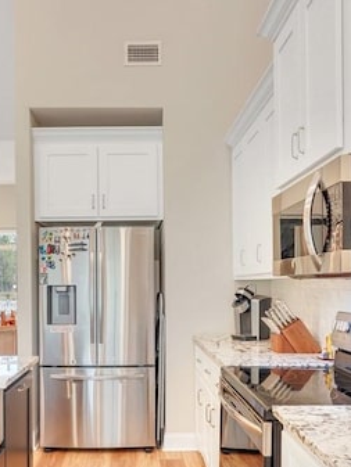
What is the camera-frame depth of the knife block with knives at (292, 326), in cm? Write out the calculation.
Edges: (273, 300), (316, 353)
Physical size across the view ≈ 39.0 cm
Apparent size = √((316 - 273)² + (353 - 300)²) = 68 px
Focal length ≈ 450 px
Depth = focal length × physical size / apparent size = 450 × 39.0 / 68 = 258.1 cm
